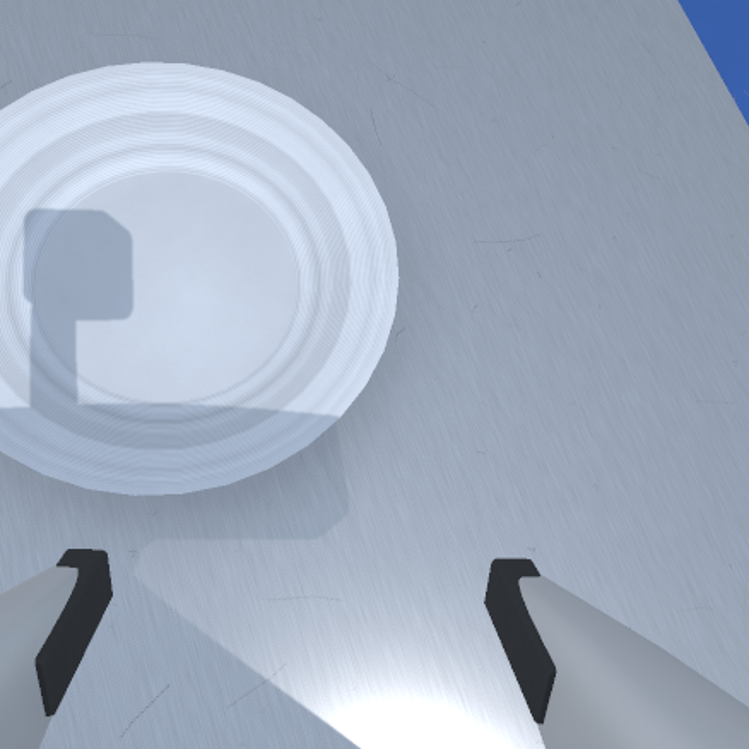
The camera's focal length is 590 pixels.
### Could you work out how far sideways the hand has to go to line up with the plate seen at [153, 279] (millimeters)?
About 63 millimeters left.

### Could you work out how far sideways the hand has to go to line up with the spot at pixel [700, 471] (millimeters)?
About 166 millimeters right.

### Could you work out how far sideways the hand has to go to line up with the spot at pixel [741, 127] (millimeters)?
About 218 millimeters right.

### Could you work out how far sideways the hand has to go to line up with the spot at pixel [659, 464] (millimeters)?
About 148 millimeters right.

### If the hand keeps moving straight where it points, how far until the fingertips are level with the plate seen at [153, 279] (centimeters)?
Approximately 16.3 centimeters.

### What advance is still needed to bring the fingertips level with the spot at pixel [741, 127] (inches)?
9.6 inches.

